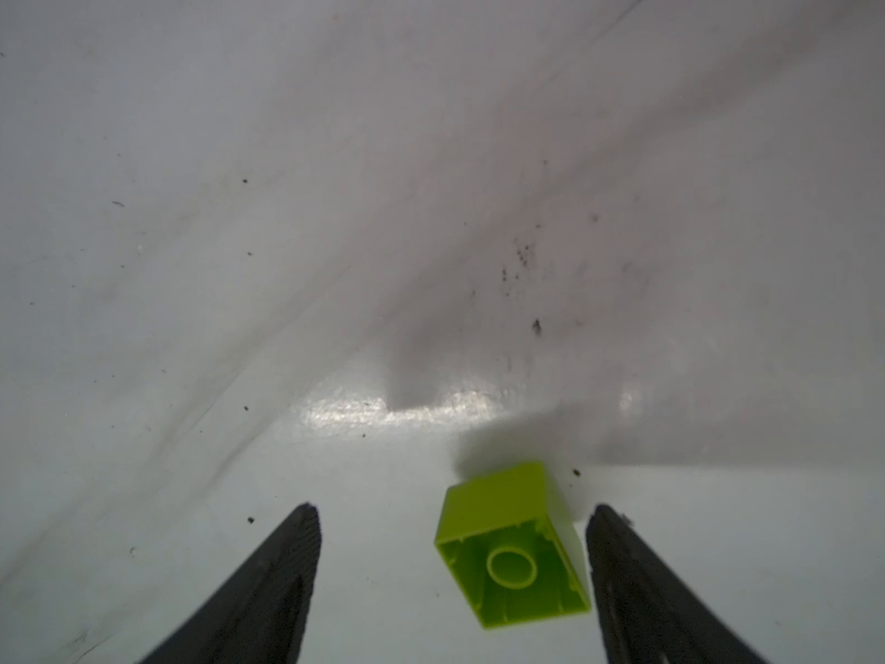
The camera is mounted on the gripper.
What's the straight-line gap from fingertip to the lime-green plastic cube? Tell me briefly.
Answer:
It measures 1.5 centimetres.
